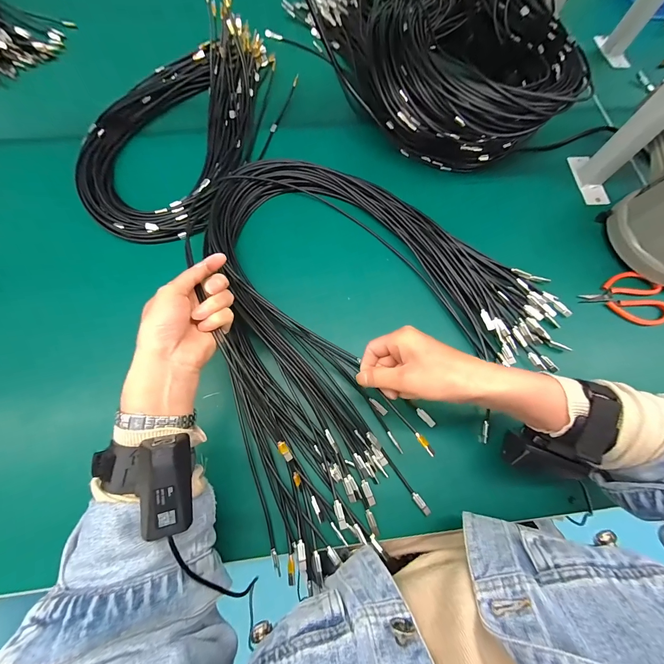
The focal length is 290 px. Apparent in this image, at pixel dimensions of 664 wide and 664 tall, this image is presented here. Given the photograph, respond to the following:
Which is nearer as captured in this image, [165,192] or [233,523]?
[233,523]

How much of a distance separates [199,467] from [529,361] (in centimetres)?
39.8

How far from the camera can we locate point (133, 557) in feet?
0.699

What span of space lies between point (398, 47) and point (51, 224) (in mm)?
730

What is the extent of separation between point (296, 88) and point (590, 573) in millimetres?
725

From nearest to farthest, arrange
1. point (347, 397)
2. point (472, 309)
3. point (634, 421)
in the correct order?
point (634, 421), point (347, 397), point (472, 309)

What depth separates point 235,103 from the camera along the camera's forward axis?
0.515m

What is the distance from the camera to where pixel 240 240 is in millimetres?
430

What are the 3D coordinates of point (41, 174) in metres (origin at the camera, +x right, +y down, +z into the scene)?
(-0.601, -0.326, 0.607)

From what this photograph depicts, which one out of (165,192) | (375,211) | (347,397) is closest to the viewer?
(347,397)

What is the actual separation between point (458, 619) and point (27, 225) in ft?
2.881

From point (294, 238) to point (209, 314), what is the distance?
0.221m

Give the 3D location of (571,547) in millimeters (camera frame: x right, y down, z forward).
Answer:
(171, 154, 210)

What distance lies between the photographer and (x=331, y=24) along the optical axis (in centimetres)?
59.5

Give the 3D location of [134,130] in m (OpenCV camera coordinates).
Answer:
(-0.335, -0.344, 0.500)

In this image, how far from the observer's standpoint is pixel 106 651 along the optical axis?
196mm

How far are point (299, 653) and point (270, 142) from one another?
618 millimetres

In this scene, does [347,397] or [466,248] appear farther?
[466,248]

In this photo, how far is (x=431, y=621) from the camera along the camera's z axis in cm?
20.3

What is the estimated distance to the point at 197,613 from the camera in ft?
0.766

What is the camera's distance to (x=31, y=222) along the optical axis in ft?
1.918

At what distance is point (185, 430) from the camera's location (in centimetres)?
24.8

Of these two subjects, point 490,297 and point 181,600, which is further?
point 490,297
